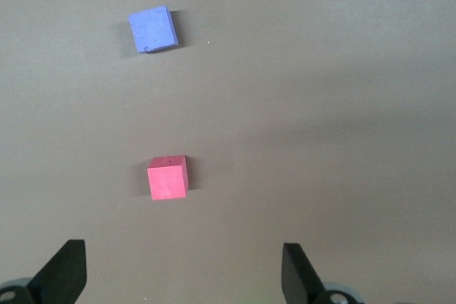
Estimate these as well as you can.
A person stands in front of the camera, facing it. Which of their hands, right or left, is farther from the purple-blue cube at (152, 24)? left
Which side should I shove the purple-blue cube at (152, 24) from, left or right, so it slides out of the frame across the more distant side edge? left
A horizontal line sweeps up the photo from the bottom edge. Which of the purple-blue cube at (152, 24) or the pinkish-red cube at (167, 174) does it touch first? the pinkish-red cube
